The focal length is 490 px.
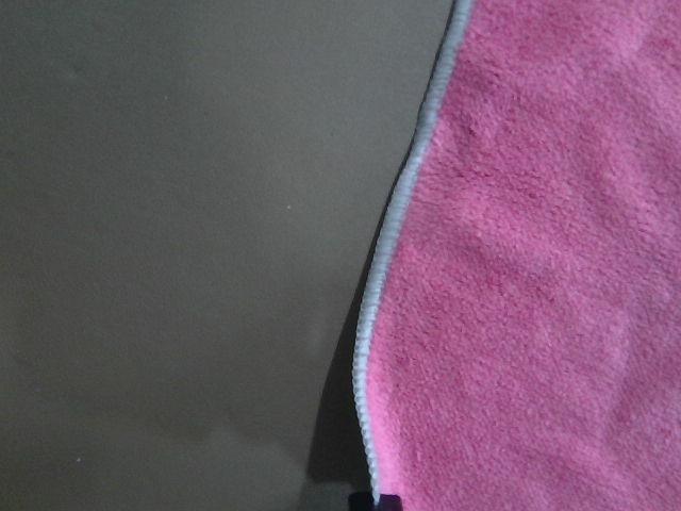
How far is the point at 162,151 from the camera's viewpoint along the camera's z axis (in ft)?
0.557

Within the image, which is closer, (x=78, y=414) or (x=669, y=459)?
(x=78, y=414)

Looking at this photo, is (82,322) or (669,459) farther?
(669,459)

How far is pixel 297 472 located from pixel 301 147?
0.117 meters

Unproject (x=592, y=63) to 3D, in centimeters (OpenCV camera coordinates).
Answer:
(9.4, -7.3, 18.4)

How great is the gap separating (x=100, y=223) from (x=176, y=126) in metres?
0.042

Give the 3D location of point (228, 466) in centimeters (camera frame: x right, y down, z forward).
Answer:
(-4.0, 7.4, 17.7)

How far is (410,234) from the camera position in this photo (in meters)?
0.179

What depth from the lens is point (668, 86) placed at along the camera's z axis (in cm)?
18.9

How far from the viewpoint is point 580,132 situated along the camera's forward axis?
18.5cm

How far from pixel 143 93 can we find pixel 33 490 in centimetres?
14.1

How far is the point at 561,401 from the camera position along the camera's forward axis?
0.189 metres

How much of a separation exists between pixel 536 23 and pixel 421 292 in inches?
4.25

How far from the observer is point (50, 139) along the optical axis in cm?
16.5

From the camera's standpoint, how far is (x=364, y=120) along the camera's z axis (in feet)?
0.583

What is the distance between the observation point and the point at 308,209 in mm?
176

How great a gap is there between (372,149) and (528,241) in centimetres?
6.7

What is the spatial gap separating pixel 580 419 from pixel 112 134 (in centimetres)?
20.0

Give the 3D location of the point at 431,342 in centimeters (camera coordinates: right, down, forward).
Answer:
(3.3, 3.1, 18.2)

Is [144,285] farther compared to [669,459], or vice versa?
[669,459]

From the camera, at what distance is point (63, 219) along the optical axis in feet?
0.546
